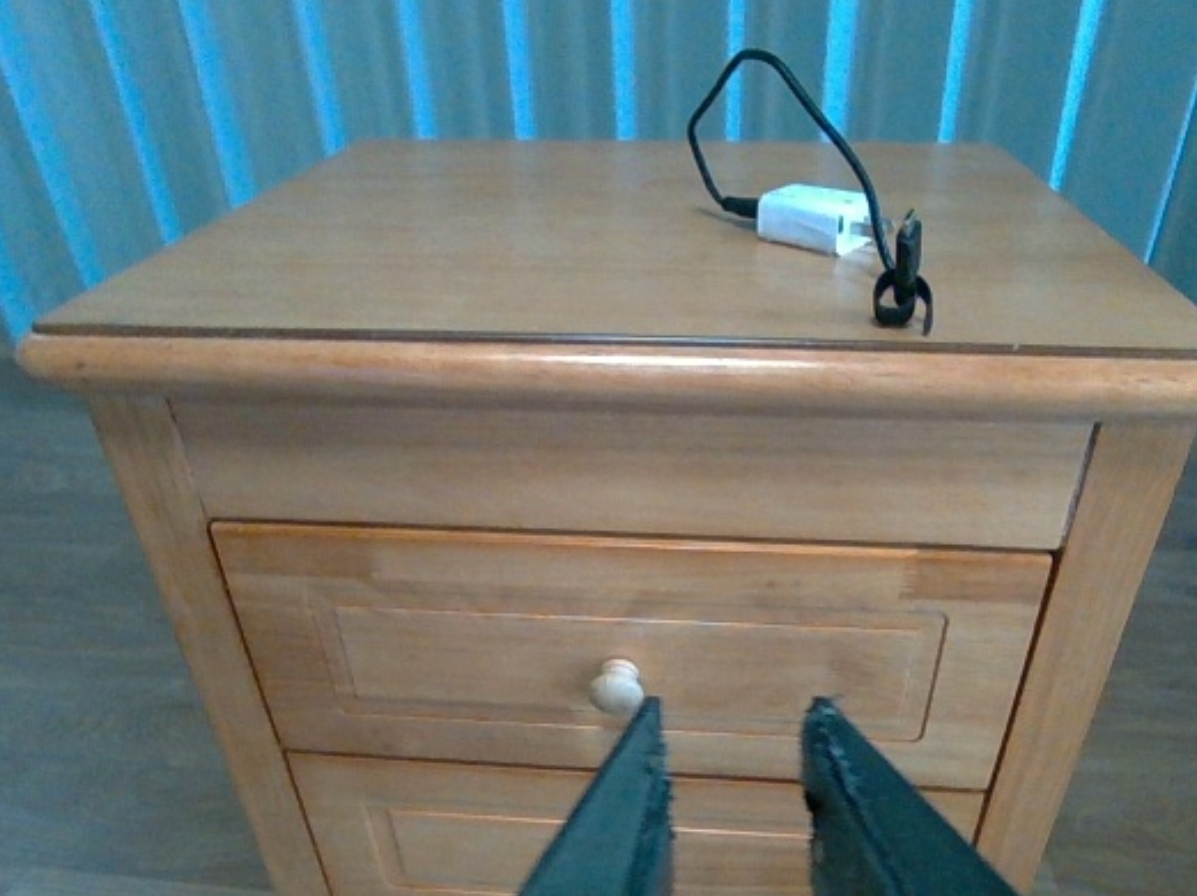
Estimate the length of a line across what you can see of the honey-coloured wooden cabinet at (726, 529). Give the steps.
True size ~ 44.6 cm
Edge pixels: (160, 587), (1177, 484)
Size in the image = sqrt((1177 - 160)**2 + (587 - 484)**2) = 1022 px
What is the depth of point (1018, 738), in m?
0.438
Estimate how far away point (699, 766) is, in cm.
46.5
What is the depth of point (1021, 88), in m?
1.234
